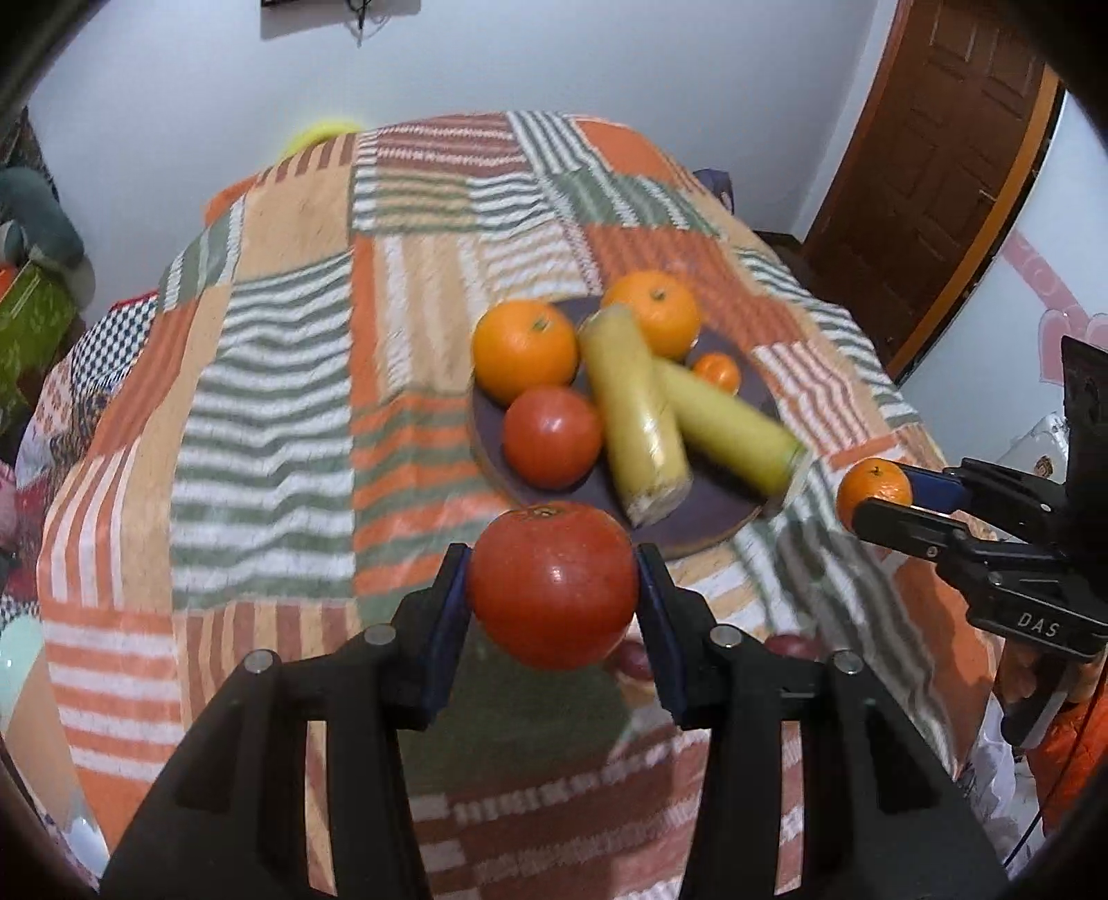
Planning a pinch grasp on the red tomato at pixel [552, 579]: how wide is it? Tell me briefly.
42 mm
What distance separates the red tomato at pixel [552, 579] from the camera? Tell me briefly.
91 mm from the camera.
